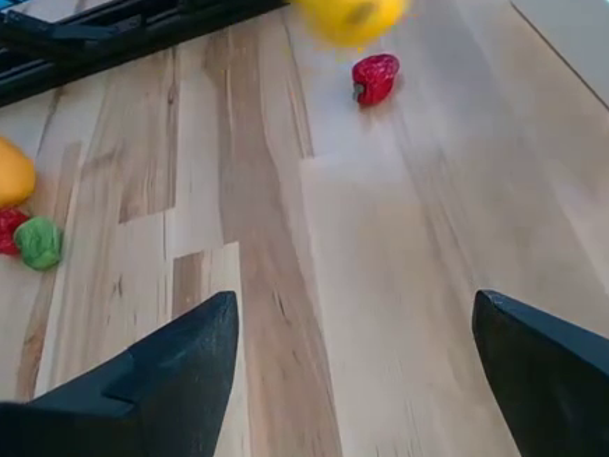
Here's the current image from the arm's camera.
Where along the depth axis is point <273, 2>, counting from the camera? 38.4 cm
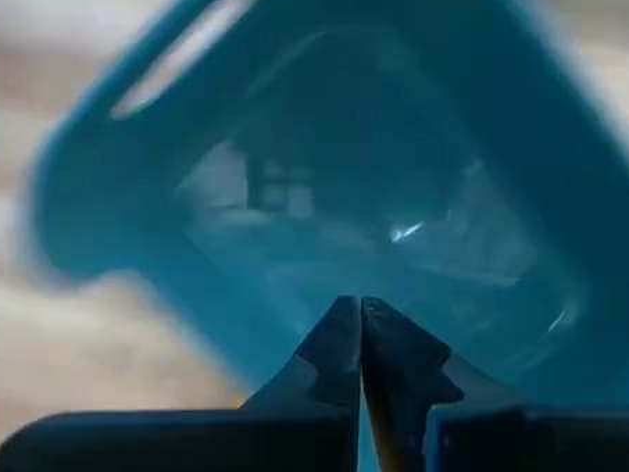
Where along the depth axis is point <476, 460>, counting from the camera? 4.6 cm
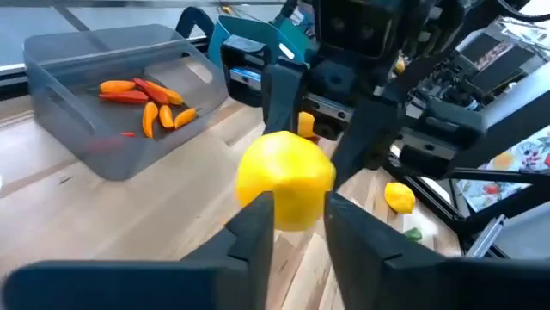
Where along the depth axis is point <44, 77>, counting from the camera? 23.9 cm
